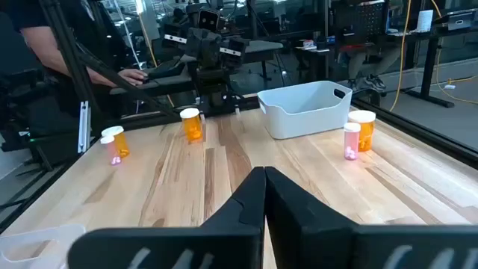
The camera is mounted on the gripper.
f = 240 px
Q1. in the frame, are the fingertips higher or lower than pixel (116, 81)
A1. lower

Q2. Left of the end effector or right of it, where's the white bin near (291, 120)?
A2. right

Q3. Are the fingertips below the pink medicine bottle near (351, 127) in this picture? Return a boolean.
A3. true

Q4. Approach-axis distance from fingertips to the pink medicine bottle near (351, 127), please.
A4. 29.1 centimeters

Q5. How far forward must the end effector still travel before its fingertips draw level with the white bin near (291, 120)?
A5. 39.7 centimeters

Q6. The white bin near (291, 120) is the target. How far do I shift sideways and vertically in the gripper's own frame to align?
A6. right by 9.1 centimeters, down by 9.7 centimeters

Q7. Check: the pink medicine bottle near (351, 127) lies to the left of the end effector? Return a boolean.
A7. false

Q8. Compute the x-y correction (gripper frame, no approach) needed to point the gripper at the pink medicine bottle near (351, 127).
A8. right by 17.1 centimeters, down by 7.6 centimeters

